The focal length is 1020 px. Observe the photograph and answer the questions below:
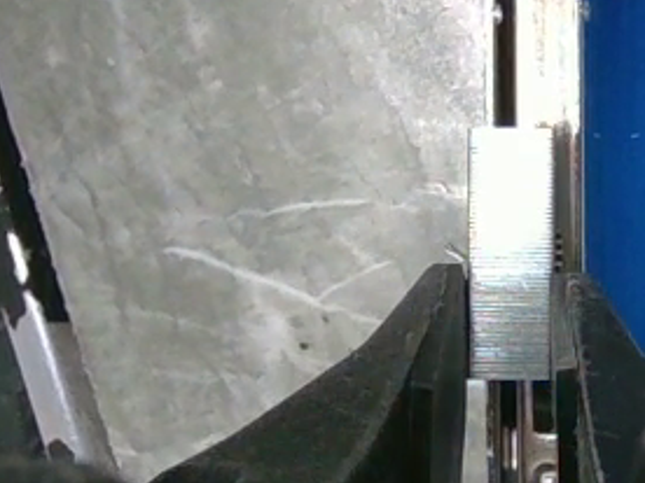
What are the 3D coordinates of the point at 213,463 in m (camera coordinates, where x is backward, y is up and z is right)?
(-0.082, -0.017, -0.008)

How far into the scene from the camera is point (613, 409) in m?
0.087

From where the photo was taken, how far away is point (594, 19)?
151mm

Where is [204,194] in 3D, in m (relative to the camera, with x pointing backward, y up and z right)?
(-0.221, 0.010, -0.023)

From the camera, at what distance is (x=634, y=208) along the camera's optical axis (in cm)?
16.0

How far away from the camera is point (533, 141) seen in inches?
5.78

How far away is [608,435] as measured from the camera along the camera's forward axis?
81 millimetres

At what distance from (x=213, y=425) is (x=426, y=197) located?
71 mm

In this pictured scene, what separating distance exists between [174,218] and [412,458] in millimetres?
146

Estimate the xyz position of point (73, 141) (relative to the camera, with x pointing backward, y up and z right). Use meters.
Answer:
(-0.236, 0.022, -0.052)

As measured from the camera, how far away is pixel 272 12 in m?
0.207

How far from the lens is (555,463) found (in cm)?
14.8

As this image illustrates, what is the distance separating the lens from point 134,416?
23.8 cm

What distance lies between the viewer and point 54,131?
0.782ft

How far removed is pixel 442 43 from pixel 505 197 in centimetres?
5.3

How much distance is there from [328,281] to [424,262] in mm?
22
